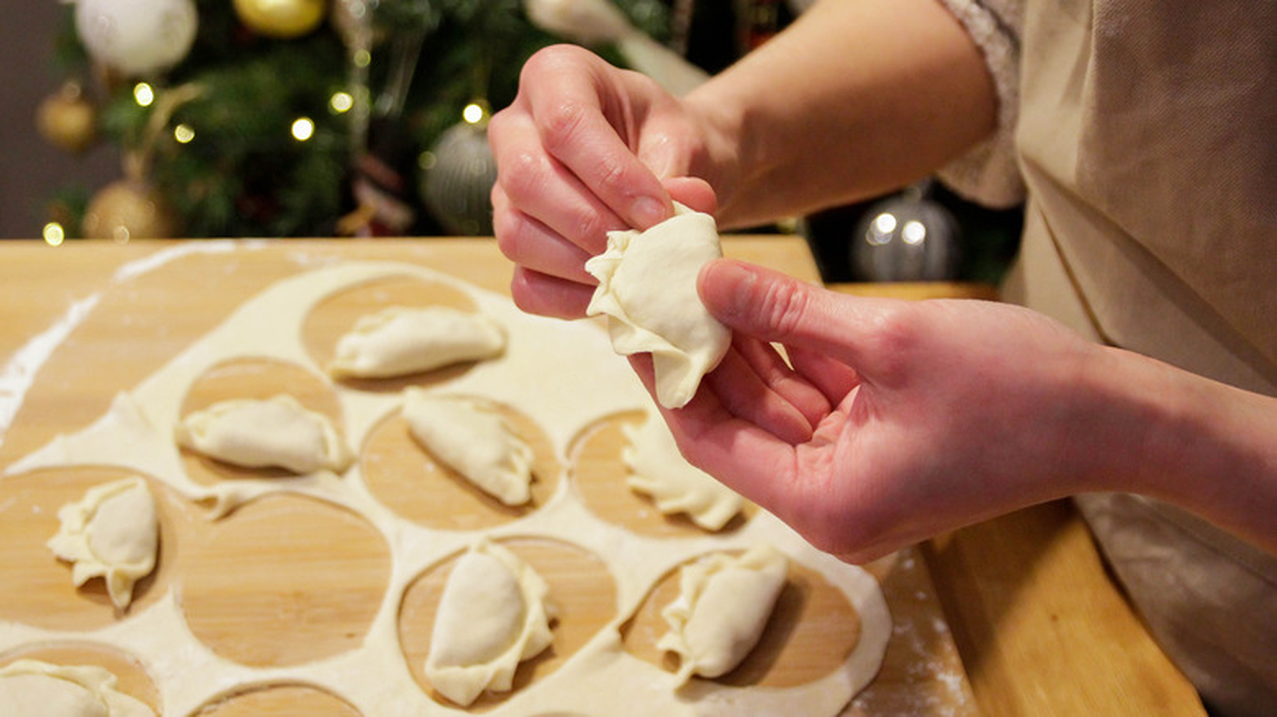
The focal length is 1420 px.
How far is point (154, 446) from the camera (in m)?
0.61
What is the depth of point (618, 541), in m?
0.59
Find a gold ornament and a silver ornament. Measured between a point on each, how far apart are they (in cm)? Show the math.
Gold ornament: at (128, 213), depth ≈ 85.7 cm
Silver ornament: at (460, 180), depth ≈ 81.5 cm
Difference in the image plane ≈ 20.6 cm
Depth difference = 85.7 - 81.5 = 4.2 cm
Distance = √(difference in the image plane² + depth difference²) = √(20.6² + 4.2²) = 21.0 cm
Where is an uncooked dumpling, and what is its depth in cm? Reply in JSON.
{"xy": [662, 300], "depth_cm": 48.9}
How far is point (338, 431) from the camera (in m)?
0.62
